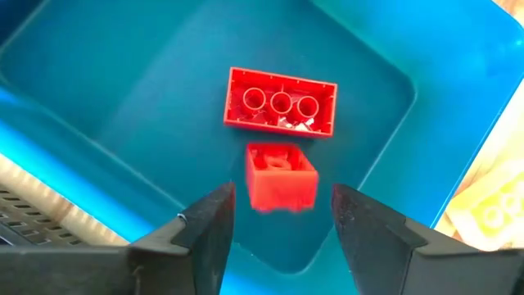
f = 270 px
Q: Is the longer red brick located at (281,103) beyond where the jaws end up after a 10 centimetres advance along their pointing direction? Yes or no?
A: no
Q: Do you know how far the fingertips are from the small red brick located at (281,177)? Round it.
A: approx. 2 centimetres
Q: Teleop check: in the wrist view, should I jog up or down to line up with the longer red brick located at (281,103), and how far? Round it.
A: 3 centimetres up
